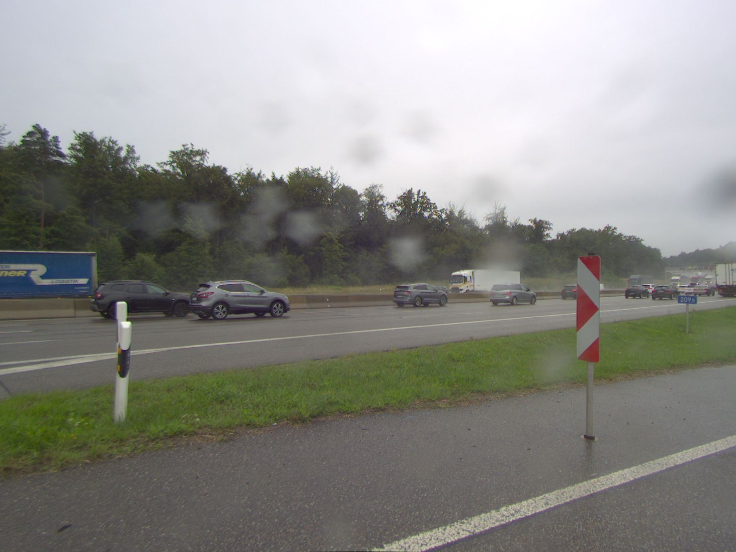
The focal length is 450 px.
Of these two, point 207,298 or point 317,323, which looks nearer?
point 317,323

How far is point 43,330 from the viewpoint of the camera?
12.5 metres

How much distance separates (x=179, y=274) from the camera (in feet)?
223

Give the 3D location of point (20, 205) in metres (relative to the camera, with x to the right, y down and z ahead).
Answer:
(-43.91, -8.53, 57.10)

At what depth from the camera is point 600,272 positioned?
4370 millimetres

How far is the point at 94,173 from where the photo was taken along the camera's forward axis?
3132 inches

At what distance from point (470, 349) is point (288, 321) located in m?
7.72

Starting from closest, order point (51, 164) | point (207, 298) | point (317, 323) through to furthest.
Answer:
point (317, 323) → point (207, 298) → point (51, 164)

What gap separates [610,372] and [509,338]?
2.81 meters

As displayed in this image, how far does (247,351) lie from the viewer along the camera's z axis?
26.2ft

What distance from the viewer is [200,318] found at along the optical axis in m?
17.7

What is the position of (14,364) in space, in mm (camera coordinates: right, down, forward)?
(-5244, 1258, 6706)

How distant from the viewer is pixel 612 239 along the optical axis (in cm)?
431

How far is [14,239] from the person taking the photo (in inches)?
2187

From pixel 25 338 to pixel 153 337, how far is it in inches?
120

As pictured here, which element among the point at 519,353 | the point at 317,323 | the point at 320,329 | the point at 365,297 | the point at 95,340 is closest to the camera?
the point at 519,353

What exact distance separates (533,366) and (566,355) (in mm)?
3109

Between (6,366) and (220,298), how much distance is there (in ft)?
38.9

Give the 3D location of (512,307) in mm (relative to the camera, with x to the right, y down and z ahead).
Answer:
(1496, 309, 4697)

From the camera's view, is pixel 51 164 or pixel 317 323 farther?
pixel 51 164

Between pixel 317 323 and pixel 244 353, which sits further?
pixel 317 323

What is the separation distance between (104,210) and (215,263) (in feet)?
72.0

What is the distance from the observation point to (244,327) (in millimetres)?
12613
